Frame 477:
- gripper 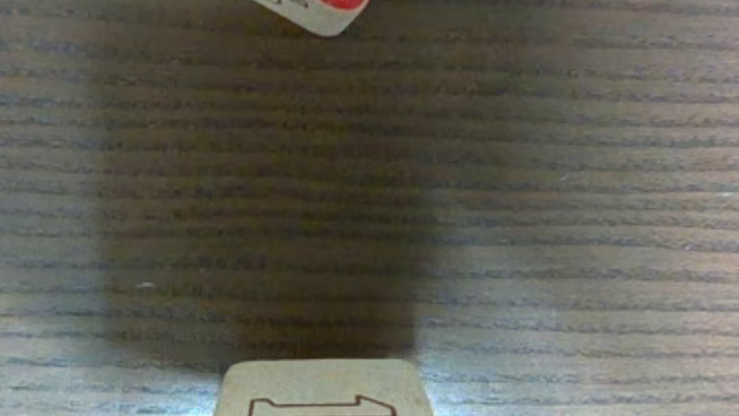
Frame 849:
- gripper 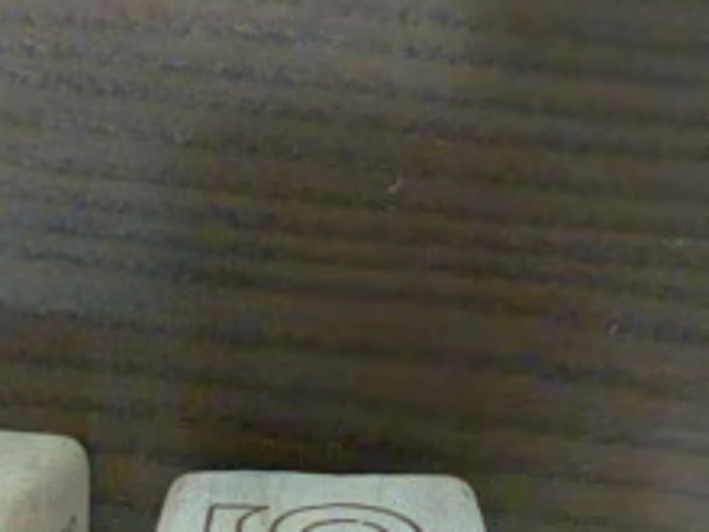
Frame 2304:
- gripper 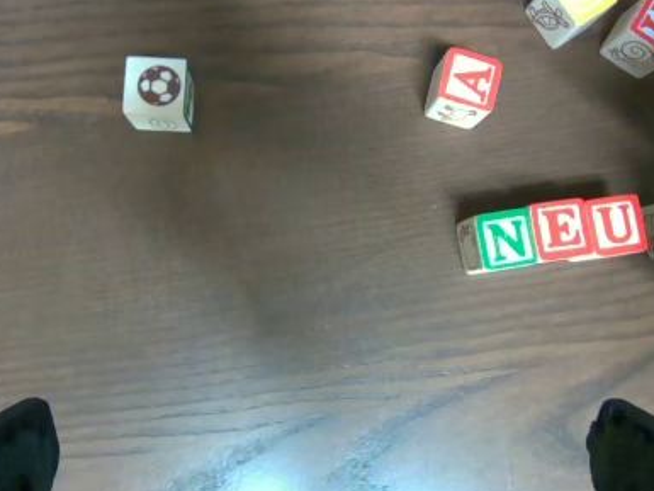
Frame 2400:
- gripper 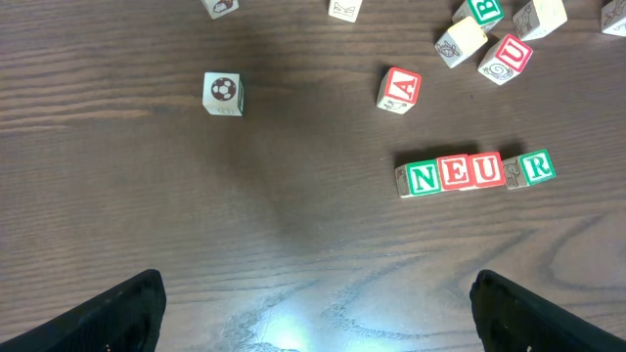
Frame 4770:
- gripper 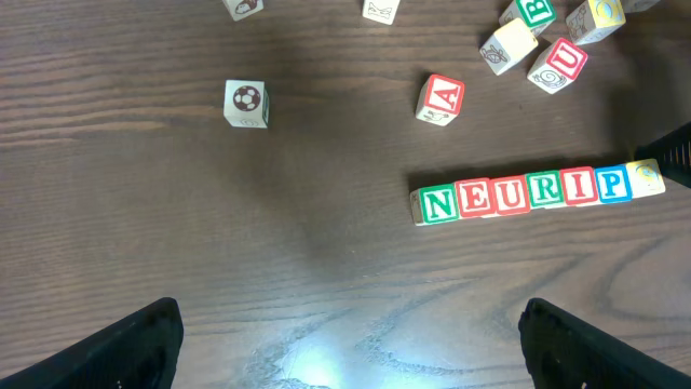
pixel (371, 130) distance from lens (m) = 0.310
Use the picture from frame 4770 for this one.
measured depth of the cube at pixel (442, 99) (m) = 0.284
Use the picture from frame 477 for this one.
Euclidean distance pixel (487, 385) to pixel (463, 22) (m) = 0.063
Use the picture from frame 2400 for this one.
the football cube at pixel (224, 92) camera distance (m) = 0.274
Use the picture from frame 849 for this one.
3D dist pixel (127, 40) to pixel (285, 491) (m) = 0.048
